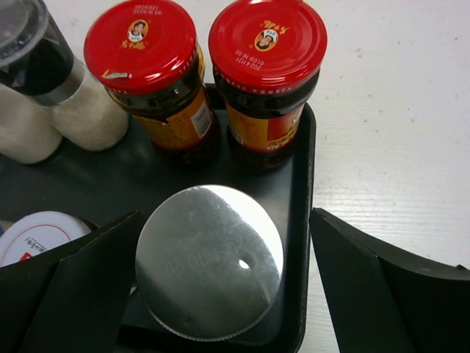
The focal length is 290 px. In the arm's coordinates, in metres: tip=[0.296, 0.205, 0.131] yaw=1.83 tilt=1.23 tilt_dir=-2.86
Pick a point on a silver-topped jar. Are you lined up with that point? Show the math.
Silver-topped jar: at (209, 257)
Spot straight below the gripper: (226, 216)
Gap right in the image ~ -0.002 m
Gap up in the image ~ -0.024 m
Image right, in the arm's axes = (cos(yaw), sin(yaw)) = (cos(1.83), sin(1.83)) = (-0.256, 0.967)
Image up, in the arm's axes = (-sin(yaw), cos(yaw)) = (-0.967, -0.256)
Move = gap right * image right + gap up * image up = -0.002 * (-0.256, 0.967) + (-0.024) * (-0.967, -0.256) = (0.024, 0.004) m
New position = tip + move = (0.296, 0.205) + (0.024, 0.004) = (0.320, 0.209) m
Length of the move = sqrt(0.024**2 + 0.004**2) = 0.024 m
Lined up (within 0.02 m)? 0.024 >= 0.02, so no
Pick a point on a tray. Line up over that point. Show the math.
Tray: at (97, 187)
Spot straight below the gripper: (226, 216)
Gap right in the image ~ -0.140 m
Gap up in the image ~ 0.058 m
Image right, in the arm's axes = (cos(yaw), sin(yaw)) = (cos(1.83), sin(1.83)) = (-0.256, 0.967)
Image up, in the arm's axes = (-sin(yaw), cos(yaw)) = (-0.967, -0.256)
Move = gap right * image right + gap up * image up = -0.140 * (-0.256, 0.967) + 0.058 * (-0.967, -0.256) = (-0.020, -0.150) m
New position = tip + move = (0.296, 0.205) + (-0.020, -0.150) = (0.276, 0.055) m
Length of the move = sqrt((-0.020)**2 + (-0.150)**2) = 0.151 m
Lined up before moving (within 0.02 m)? 0.151 >= 0.02, so no
